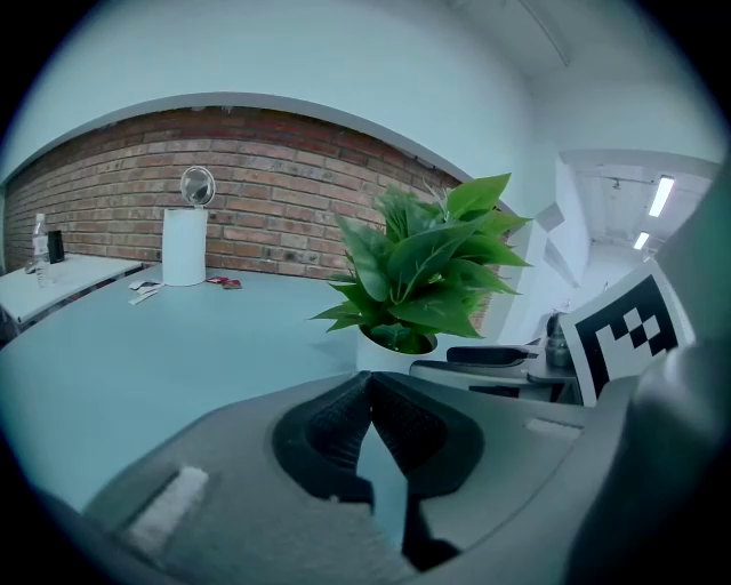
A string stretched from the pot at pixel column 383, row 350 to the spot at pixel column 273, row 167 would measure 0.741m.
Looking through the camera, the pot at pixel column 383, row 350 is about 0.174m away.
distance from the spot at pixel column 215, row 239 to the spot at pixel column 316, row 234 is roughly 0.413m
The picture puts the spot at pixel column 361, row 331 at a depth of 0.195m.
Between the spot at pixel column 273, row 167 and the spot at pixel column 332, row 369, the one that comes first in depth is the spot at pixel column 332, row 369.
